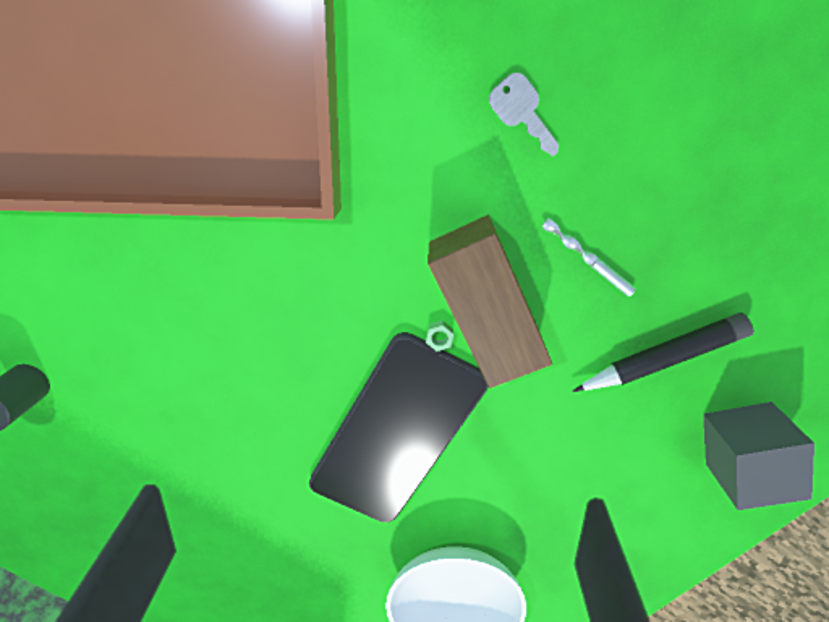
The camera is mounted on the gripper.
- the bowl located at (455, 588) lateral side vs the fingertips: right
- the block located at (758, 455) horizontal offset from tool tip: right: 211 millimeters
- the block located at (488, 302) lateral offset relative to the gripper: right: 44 millimeters
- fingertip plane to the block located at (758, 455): 170 millimeters
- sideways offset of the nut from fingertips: right: 23 millimeters
